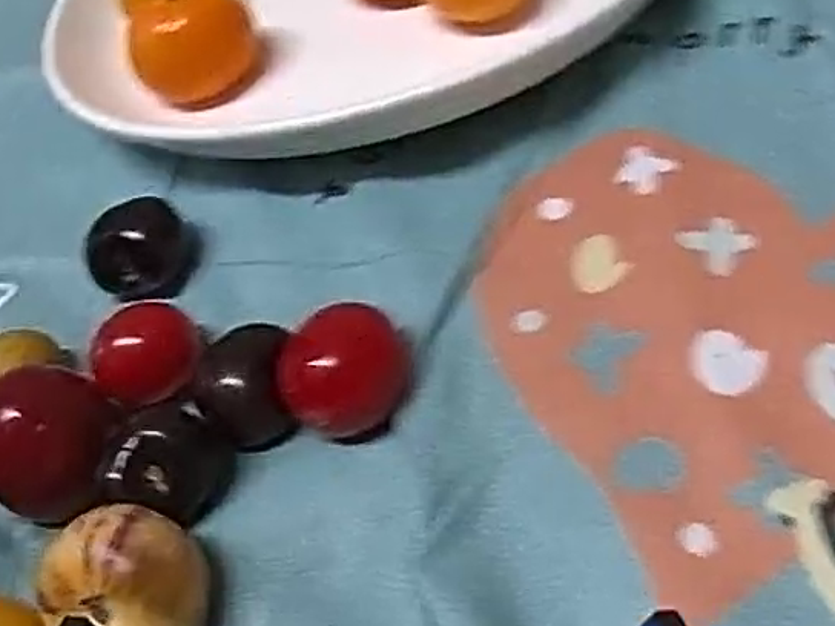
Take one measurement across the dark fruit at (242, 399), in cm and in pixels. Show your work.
Physical size ≈ 3.1 cm
Edge pixels: (235, 327), (248, 449)
Size in the image = √((248 − 235)² + (449 − 327)²) = 123 px
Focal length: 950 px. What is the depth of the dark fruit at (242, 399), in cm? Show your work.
Depth = focal length × physical size / size in the image = 950 × 3.1 / 123 = 23.9 cm
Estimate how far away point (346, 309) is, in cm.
22.4
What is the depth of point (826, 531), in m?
0.176
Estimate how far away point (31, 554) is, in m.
0.235
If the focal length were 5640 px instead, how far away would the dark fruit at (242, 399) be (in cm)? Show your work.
Depth = focal length × physical size / size in the image = 5640 × 3.1 / 123 = 142.1 cm
